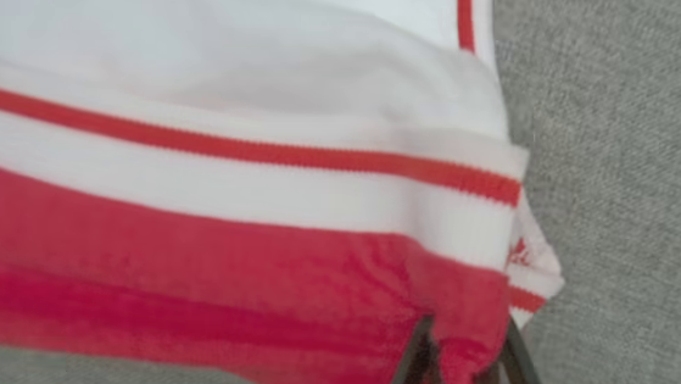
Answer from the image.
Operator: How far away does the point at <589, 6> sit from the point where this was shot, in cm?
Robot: 12.4 centimetres
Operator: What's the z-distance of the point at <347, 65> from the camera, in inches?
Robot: 5.0 inches
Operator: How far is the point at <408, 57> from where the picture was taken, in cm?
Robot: 12.5 centimetres
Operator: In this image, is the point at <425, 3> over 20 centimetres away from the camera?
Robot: no
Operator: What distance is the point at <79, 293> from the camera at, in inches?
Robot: 5.4 inches
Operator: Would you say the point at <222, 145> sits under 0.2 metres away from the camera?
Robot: yes
